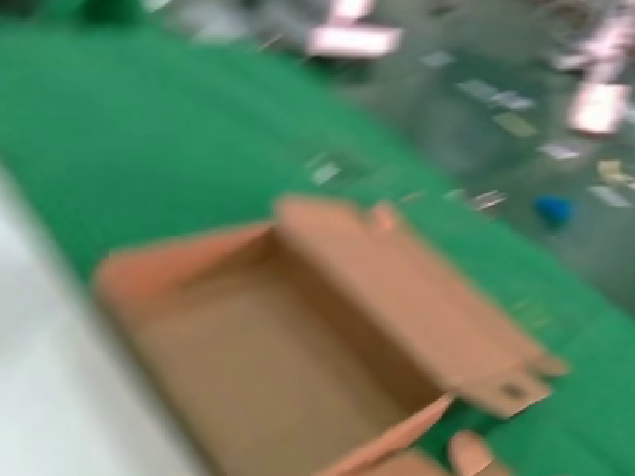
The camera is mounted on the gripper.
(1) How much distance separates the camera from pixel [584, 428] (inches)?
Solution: 21.3 inches from the camera.
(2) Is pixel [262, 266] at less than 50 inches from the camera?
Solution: yep
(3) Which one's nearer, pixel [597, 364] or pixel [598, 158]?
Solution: pixel [597, 364]
